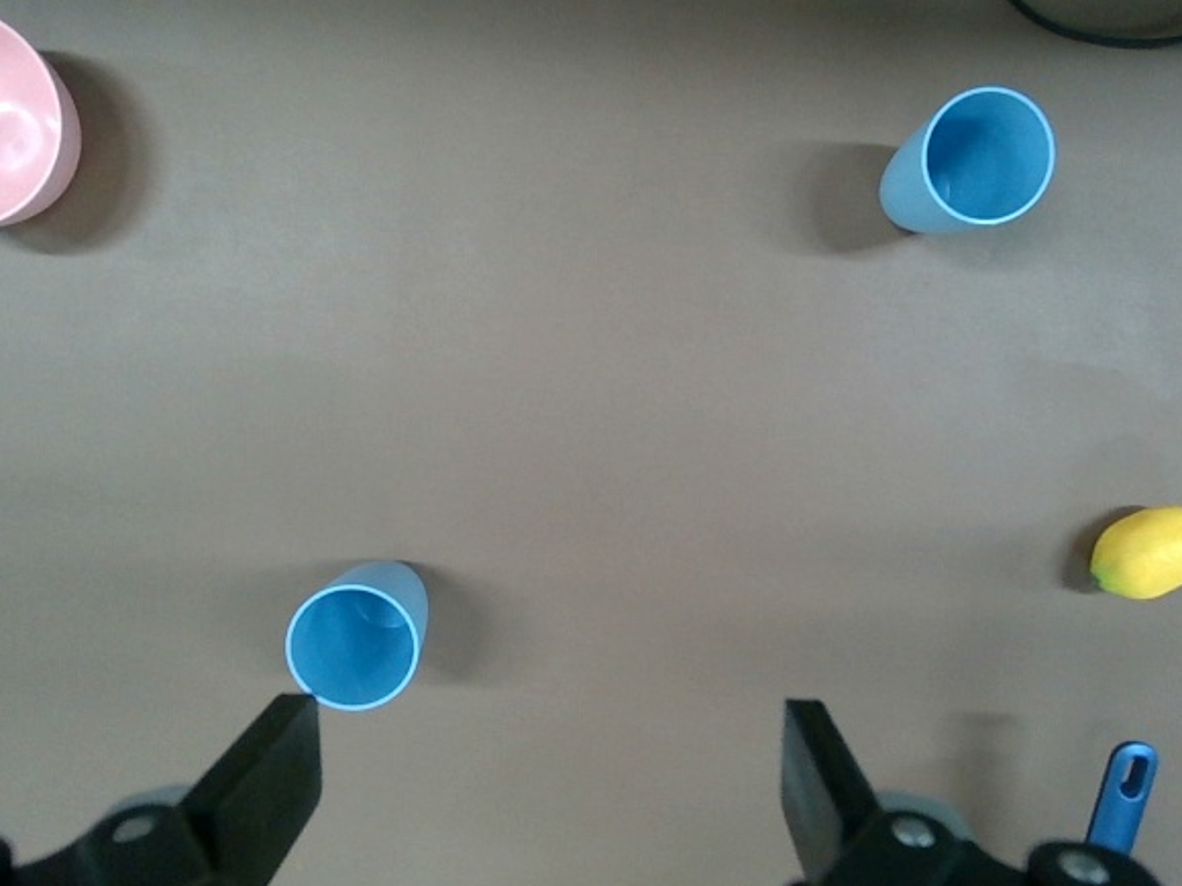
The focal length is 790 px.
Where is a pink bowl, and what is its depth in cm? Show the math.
Location: (15, 111)
Edge pixels: (17, 33), (17, 220)
Size in pixels = 220 − 33 = 187 px
Physical size ≈ 11.8 cm
Distance = focal length × physical size ÷ size in pixels = 790 × 11.8 ÷ 187 = 49.9 cm
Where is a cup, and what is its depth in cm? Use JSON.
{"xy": [353, 642], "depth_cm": 53.7}
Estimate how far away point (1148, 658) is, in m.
0.590
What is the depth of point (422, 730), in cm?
58.5
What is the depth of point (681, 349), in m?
0.560
